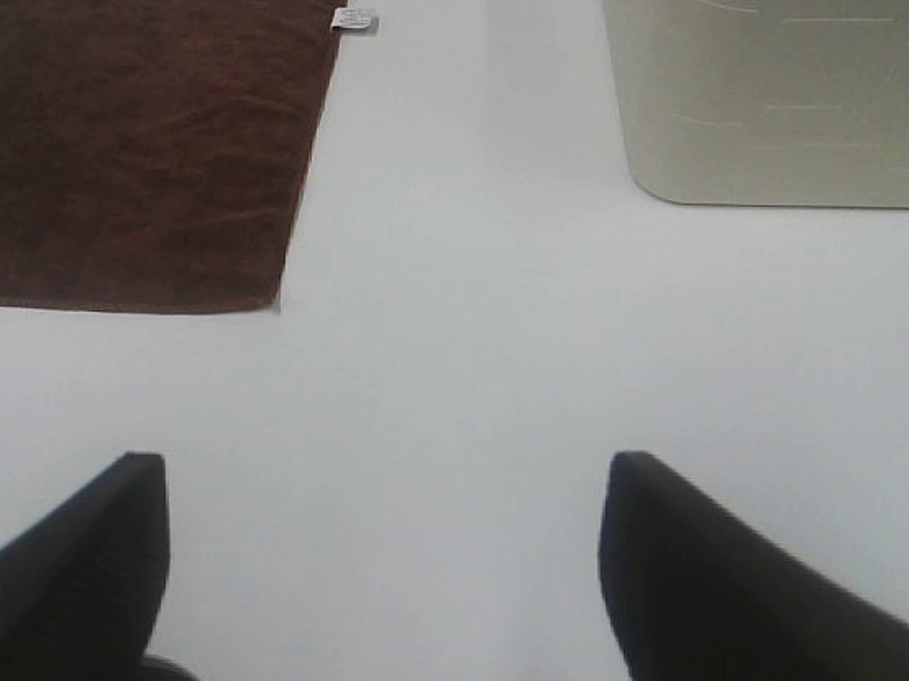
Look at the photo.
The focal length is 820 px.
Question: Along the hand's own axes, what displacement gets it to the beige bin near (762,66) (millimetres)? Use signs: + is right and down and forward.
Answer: (+181, -37, +291)

